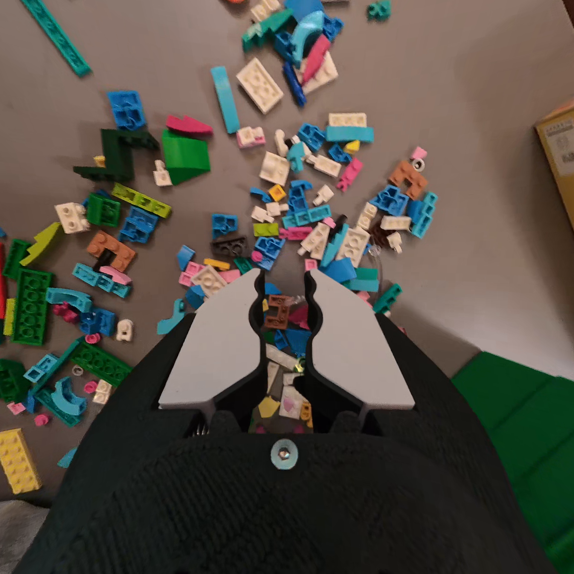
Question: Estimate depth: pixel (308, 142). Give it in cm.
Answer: around 15.4 centimeters

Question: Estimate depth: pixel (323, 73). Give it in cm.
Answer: around 14.8 centimeters

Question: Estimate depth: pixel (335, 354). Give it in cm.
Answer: around 7.7 centimeters

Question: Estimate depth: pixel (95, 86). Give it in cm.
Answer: around 13.9 centimeters

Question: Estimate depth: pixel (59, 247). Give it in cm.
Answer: around 15.1 centimeters

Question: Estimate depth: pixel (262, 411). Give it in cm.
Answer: around 18.4 centimeters

